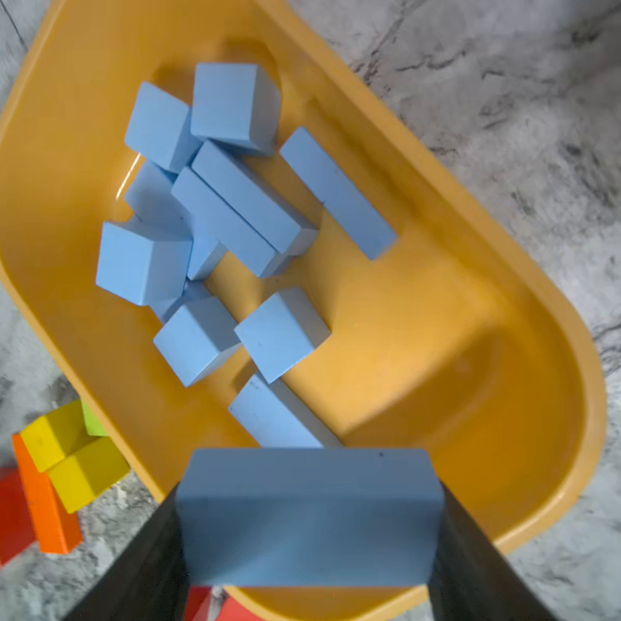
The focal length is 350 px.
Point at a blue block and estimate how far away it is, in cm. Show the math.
Location: (301, 151)
Endpoints: (289, 138), (386, 250)
Span in the image = √((386 - 289)² + (250 - 138)²) = 148 px
Physical span ≈ 6.2 cm
Distance from the camera = focal length · physical span / span in the image = 350 · 6.2 / 148 = 14.7 cm
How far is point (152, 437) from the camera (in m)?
0.18
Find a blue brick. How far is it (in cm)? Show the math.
Location: (252, 199)
Endpoints: (239, 213), (266, 184)
Span in the image = √((266 - 239)² + (213 - 184)²) = 40 px
Physical span ≈ 1.8 cm
Distance from the camera = focal length · physical span / span in the image = 350 · 1.8 / 40 = 15.8 cm
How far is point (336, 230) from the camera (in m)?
0.18
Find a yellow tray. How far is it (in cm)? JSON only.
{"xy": [454, 366], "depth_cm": 16.7}
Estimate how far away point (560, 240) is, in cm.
15.1
